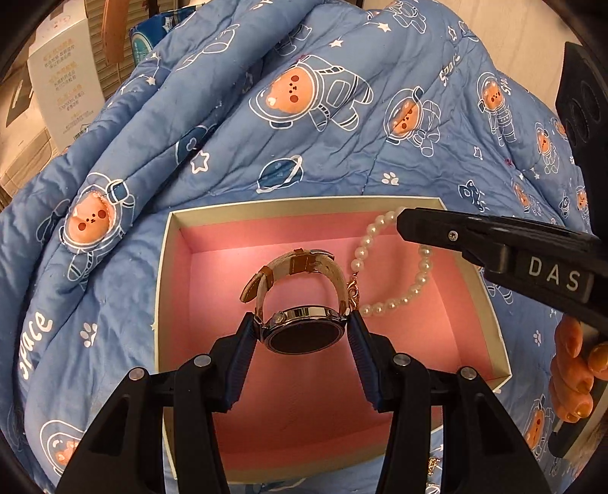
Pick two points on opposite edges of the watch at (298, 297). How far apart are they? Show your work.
Physical size ≈ 6.0 cm
Edge pixels: (279, 257), (324, 348)
Size in the image = sqrt((324 - 279)^2 + (348 - 257)^2) = 102 px
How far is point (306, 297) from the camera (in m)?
0.160
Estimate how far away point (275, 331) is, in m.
0.106
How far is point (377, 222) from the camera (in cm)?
17.4
